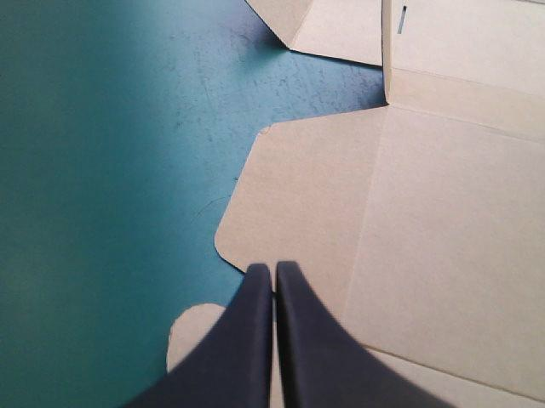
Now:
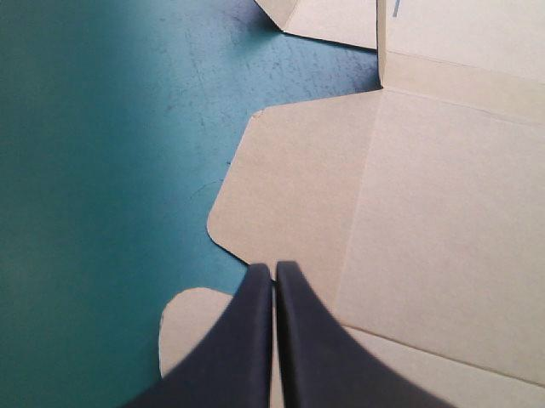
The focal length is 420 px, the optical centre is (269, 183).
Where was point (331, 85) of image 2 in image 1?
[337, 101]
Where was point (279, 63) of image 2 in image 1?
[286, 80]
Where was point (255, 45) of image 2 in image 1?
[262, 62]
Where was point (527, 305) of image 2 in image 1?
[535, 322]
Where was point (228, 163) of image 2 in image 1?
[236, 179]
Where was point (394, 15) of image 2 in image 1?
[399, 32]
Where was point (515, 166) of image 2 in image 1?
[522, 182]
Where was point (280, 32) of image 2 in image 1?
[287, 50]
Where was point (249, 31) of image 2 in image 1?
[256, 48]
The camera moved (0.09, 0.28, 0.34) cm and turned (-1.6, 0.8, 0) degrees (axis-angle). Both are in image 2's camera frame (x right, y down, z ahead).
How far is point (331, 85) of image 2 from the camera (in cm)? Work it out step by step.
Match in image 1: (337, 101)
Lens distortion: small
Without the rotation = (337, 101) rotated by (1.6, -0.8, 0) degrees = (331, 89)
Shift in y = 89 - 85 = 4 px, too small to triangulate
Depth by eye ≈ 38.2 cm
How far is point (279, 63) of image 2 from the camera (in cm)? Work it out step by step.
Match in image 1: (286, 80)
Lens distortion: small
Without the rotation = (286, 80) rotated by (1.6, -0.8, 0) degrees = (280, 68)
Shift in y = 68 - 63 = 5 px, too small to triangulate
Depth by eye ≈ 40.0 cm
